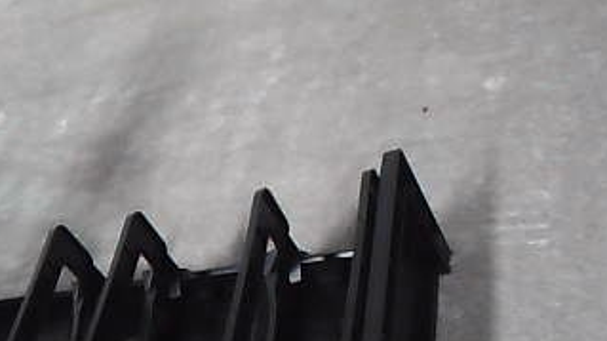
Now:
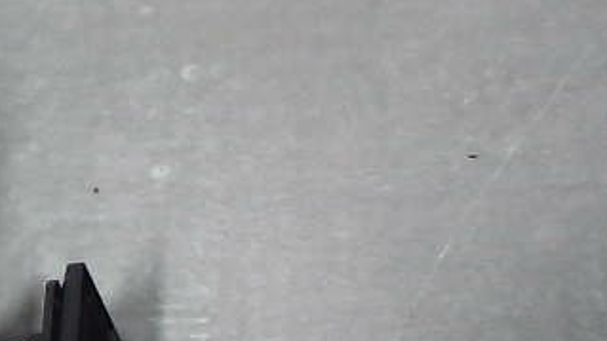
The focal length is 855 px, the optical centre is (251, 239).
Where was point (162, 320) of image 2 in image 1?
[496, 228]
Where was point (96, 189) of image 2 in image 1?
[425, 108]
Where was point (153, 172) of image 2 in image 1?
[486, 84]
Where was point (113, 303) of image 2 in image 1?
[442, 215]
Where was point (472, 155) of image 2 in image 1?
out of view
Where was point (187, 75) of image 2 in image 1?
out of view
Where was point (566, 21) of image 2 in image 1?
out of view
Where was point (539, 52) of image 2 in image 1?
out of view
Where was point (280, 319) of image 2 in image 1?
out of view
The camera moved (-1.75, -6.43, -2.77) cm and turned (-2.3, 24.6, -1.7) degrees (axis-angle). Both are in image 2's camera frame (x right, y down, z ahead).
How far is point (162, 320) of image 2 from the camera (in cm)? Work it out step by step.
Same point in image 1: (496, 228)
Lens distortion: small
Corrected for the turn = (496, 228) rotated by (2.3, -24.6, 1.7) degrees = (122, 196)
Parallax in y = 196 - 320 = -124 px
Pixels from centre = 196 - 239 = -43 px
Depth = (focal length * move down - pixels from centre * move ahead) / parallax = (855 * (-6.43) - (-43) * (-2.77)) / (-124) = (-5497.65 - 119.11) / (-124) = -5616.76 / (-124) = 45.3 cm
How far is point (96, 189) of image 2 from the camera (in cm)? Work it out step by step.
Same point in image 1: (425, 108)
Lens distortion: small
Corrected for the turn = (425, 108) rotated by (2.3, -24.6, 1.7) degrees = (56, 71)
Parallax in y = 71 - 189 = -118 px
Pixels from centre = 71 - 239 = -168 px
Depth = (focal length * move down - pixels from centre * move ahead) / parallax = (855 * (-6.43) - (-168) * (-2.77)) / (-118) = (-5497.65 - 465.36) / (-118) = -5963.01 / (-118) = 50.5 cm
